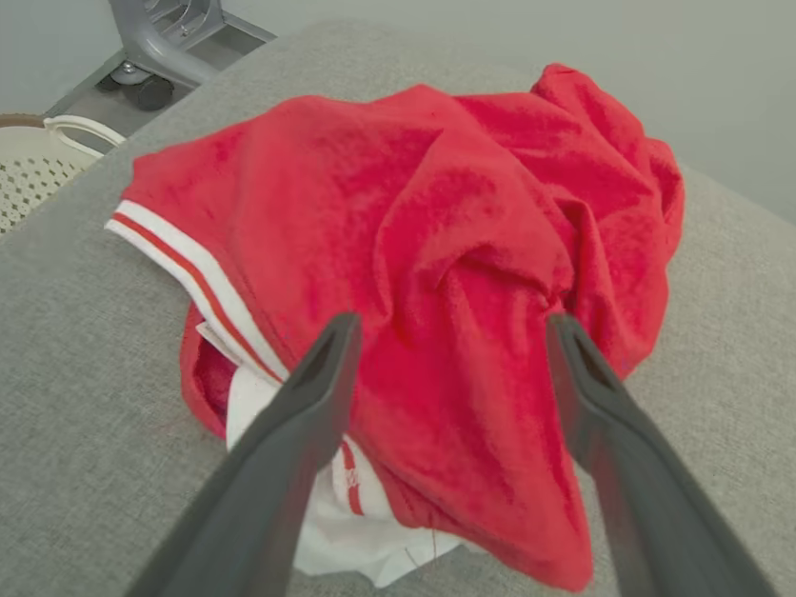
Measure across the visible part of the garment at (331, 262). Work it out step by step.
Physical span ≈ 21.1 cm
Endpoints: (121, 204), (648, 351)
Span in the image = √((648 − 121)² + (351 − 204)²) = 547 px
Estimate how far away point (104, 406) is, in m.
0.156
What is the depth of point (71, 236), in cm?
18.6
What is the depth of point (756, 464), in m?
0.196
